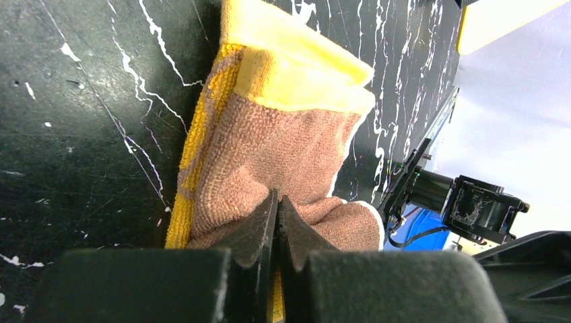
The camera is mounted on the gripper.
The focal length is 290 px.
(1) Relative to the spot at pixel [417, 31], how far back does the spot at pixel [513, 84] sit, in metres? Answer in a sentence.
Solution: Along the optical axis, the spot at pixel [513, 84] is offset behind the spot at pixel [417, 31] by 0.270 m.
